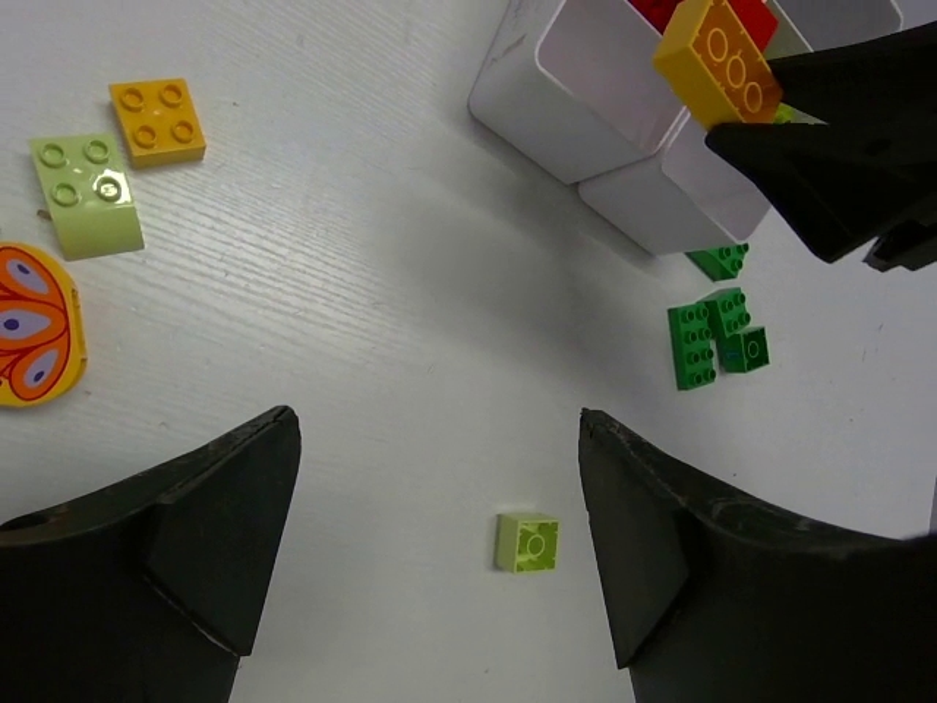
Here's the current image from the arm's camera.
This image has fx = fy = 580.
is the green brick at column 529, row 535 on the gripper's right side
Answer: yes
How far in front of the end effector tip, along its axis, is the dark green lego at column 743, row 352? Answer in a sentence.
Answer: Looking down the gripper's axis, the fingertips are behind the dark green lego at column 743, row 352 by 20.4 cm.
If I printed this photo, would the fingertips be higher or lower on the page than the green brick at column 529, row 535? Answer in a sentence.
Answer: In the photo, the fingertips appear higher than the green brick at column 529, row 535.
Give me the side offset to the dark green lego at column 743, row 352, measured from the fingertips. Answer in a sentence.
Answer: Taken left-right from the claw, the dark green lego at column 743, row 352 is located 22.5 cm to the right.
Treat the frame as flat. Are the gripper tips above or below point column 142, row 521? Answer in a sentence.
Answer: In the frame, the gripper tips are above point column 142, row 521.
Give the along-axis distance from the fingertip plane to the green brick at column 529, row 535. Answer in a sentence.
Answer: Looking down the gripper's axis, the fingertips are behind the green brick at column 529, row 535 by 5.6 cm.
